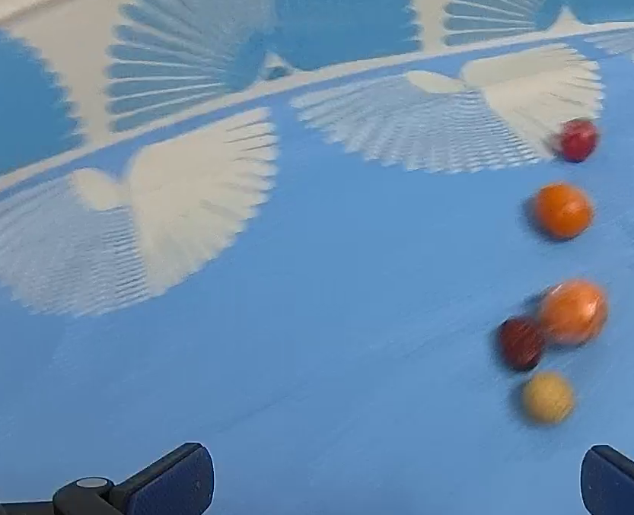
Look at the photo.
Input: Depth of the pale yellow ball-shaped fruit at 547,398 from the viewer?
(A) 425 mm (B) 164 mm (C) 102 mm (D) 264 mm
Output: (D)
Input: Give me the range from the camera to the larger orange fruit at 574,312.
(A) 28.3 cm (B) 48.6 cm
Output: (A)
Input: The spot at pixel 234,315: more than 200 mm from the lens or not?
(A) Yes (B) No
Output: (A)
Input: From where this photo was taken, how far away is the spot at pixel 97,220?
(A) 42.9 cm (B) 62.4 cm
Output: (A)
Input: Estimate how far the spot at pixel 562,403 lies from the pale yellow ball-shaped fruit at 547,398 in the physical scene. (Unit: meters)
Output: 0.008 m
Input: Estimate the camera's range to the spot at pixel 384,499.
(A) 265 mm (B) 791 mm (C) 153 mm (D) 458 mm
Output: (A)
